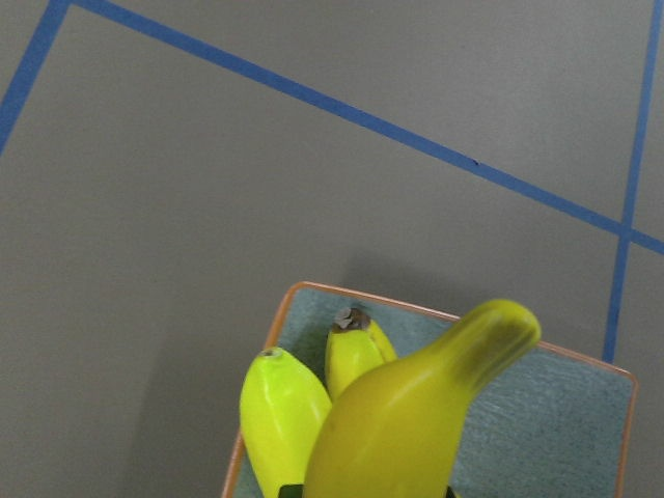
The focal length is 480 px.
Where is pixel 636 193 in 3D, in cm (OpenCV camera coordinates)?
(23.7, -4.5, 37.3)

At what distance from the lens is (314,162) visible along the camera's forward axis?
298mm

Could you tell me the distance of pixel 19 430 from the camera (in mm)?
237

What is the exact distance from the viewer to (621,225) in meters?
0.36

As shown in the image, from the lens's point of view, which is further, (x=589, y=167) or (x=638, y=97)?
(x=638, y=97)

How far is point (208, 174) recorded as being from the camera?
27.9 centimetres

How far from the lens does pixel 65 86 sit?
0.859 ft

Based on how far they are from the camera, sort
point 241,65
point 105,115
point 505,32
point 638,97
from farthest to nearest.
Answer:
point 638,97
point 505,32
point 241,65
point 105,115

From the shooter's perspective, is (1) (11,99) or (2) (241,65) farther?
(2) (241,65)

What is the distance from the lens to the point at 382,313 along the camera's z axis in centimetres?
23.8

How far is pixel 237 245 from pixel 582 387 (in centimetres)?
21.0

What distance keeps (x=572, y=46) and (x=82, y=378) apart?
1.332 ft

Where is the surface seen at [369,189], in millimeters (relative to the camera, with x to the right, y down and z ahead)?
(24, -39, 307)

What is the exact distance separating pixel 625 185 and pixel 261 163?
28.0 cm

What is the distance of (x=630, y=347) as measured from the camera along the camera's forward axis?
353 mm

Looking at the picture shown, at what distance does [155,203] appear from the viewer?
0.881 feet

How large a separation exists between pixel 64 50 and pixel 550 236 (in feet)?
1.08

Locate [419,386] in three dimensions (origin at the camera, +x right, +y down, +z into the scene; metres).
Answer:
(0.023, 0.036, 0.128)

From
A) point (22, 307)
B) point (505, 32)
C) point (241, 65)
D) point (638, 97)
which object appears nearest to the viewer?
point (22, 307)

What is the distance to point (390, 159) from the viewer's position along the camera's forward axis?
0.31 m

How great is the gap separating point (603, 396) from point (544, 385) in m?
0.04

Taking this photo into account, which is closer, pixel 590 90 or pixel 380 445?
pixel 380 445

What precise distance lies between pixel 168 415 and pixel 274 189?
0.14 metres
